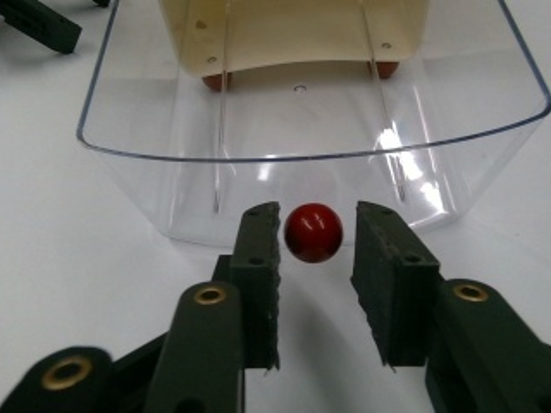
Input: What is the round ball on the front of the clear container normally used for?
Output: Pulling it open
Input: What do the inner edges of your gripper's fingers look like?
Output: They look rough and jagged, especially toward the lower part.
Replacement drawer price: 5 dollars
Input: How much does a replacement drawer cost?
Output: 5 dollars
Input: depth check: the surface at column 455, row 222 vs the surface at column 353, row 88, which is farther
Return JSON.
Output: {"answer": "surface at column 353, row 88"}
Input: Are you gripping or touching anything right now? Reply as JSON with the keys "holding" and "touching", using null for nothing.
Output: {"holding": null, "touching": null}
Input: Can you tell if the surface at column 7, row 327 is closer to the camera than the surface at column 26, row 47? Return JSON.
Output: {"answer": true}
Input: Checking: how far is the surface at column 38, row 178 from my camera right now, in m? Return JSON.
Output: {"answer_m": 0.181}
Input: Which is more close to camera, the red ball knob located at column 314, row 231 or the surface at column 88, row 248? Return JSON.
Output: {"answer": "red ball knob located at column 314, row 231"}
